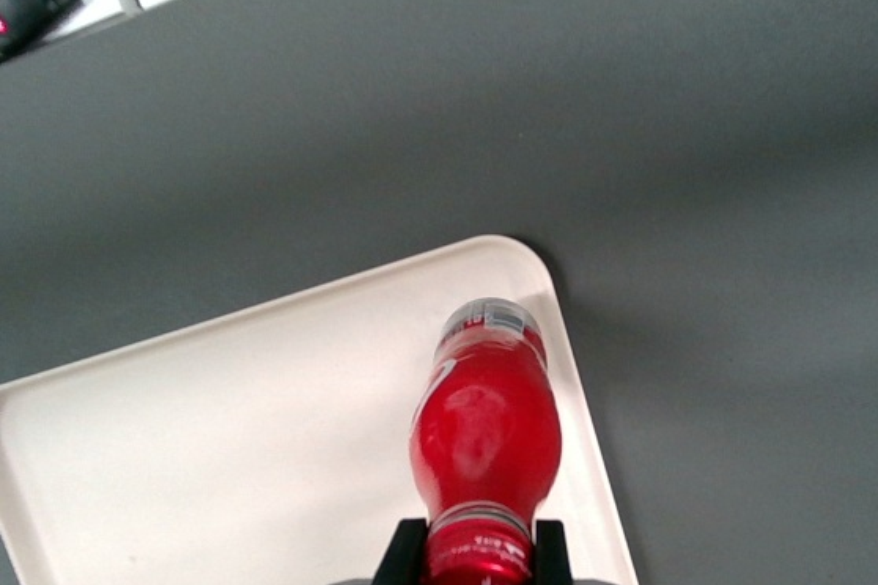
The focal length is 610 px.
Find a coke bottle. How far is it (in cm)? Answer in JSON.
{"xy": [483, 488], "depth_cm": 16.1}
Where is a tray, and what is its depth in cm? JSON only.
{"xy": [189, 472], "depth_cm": 36.9}
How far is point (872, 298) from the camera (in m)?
0.321
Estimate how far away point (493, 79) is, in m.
0.323
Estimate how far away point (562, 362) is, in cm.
33.7
